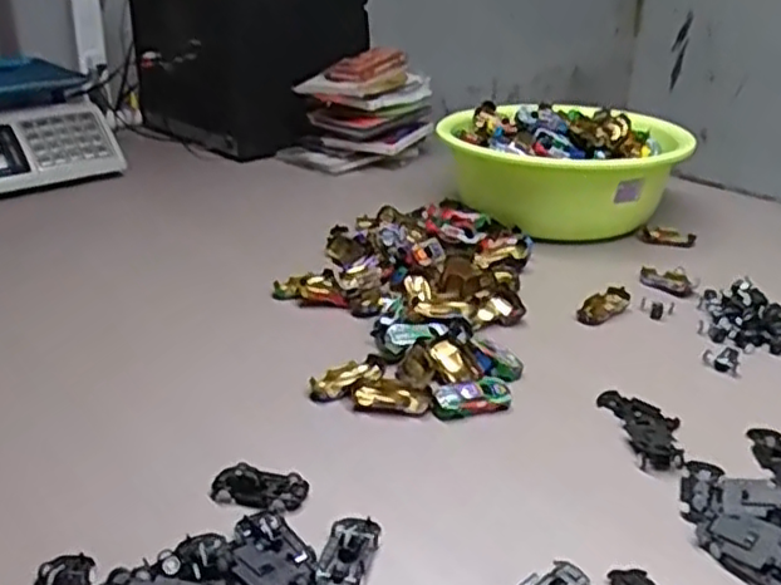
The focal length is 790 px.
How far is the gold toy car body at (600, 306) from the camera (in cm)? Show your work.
Edge pixels: (577, 319), (629, 292)
Real size ~ 6.0 cm
Size in pixels = sqrt((629 - 577)**2 + (319 - 292)**2) = 59 px
Distance = focal length * real size / size in pixels = 790 * 6.0 / 59 = 80.3 cm
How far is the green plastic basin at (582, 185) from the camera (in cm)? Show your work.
Edge pixels: (438, 137), (697, 141)
Real size ~ 34.0 cm
Size in pixels = sqrt((697 - 438)**2 + (141 - 137)**2) = 259 px
Distance = focal length * real size / size in pixels = 790 * 34.0 / 259 = 103.7 cm
